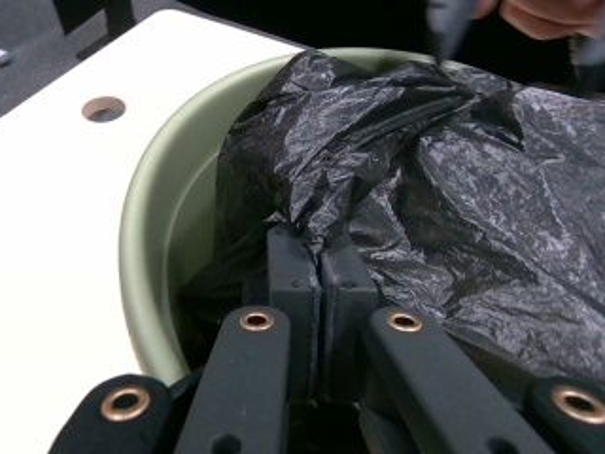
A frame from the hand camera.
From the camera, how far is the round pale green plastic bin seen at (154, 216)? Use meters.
0.145 meters
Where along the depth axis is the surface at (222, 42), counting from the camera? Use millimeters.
571 millimeters
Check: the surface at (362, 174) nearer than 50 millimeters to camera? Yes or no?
no
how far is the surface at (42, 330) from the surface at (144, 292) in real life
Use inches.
9.8 inches
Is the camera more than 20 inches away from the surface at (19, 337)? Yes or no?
no
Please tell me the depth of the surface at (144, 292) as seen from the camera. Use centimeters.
11.0 centimeters
